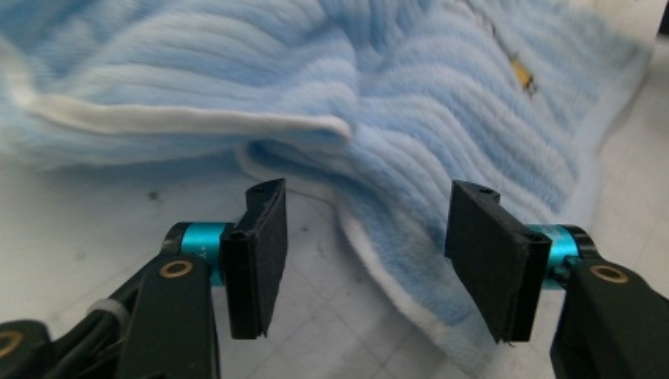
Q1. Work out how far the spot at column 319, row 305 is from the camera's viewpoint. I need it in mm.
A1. The spot at column 319, row 305 sits about 105 mm away.

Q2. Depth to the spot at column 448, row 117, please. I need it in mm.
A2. It's 130 mm away.

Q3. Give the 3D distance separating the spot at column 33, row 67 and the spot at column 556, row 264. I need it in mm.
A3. About 141 mm.

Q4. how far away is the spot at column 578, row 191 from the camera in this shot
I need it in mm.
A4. Around 135 mm.

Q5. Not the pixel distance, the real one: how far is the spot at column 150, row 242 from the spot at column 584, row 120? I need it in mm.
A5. My estimate is 204 mm.

